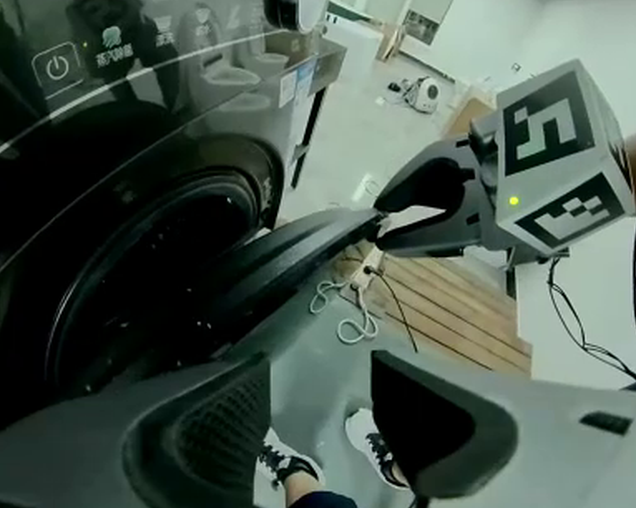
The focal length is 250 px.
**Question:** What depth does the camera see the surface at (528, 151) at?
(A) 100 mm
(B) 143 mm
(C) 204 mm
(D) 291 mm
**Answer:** A

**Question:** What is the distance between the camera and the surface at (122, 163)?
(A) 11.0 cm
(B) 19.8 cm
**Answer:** A

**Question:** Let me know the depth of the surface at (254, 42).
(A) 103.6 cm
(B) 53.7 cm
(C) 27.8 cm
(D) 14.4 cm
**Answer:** D

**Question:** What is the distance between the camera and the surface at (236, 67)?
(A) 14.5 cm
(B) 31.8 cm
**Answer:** A

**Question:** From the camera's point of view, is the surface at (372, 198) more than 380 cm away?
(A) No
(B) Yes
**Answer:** A

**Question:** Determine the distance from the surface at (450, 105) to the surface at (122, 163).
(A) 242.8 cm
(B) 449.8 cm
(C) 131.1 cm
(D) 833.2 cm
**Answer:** B

